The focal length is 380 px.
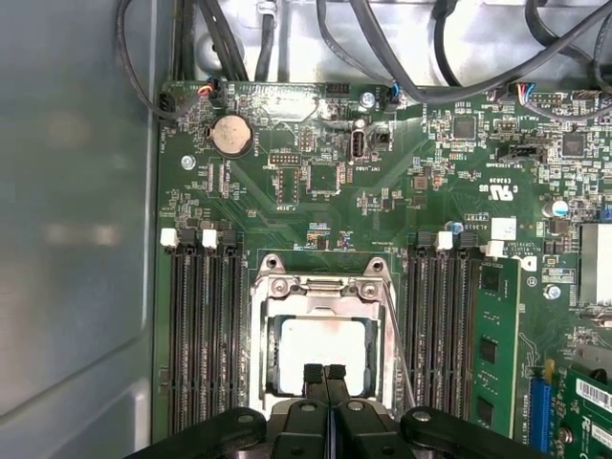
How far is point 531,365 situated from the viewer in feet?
0.654

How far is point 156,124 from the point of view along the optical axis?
0.655ft

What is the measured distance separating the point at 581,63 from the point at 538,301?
0.419 ft

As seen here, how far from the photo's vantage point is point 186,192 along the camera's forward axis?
0.202 meters

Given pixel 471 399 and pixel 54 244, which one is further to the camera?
pixel 471 399

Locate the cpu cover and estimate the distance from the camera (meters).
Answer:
(320,288), 0.195 meters

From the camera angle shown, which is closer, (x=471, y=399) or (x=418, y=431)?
(x=418, y=431)

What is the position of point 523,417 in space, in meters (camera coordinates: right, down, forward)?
(0.117, 0.097, 0.199)

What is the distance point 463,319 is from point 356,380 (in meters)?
0.064

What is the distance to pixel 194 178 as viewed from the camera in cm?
20.2

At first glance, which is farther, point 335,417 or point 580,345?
point 580,345

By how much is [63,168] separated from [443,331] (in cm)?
18.5

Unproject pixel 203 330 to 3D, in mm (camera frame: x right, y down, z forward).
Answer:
(-53, 51, 201)

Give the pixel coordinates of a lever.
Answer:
(397, 335)

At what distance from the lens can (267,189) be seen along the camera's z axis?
20.2 cm

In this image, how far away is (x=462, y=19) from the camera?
21.3cm

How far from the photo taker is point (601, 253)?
188 mm

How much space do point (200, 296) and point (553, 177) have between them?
197 millimetres

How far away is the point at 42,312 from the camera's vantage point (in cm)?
12.1
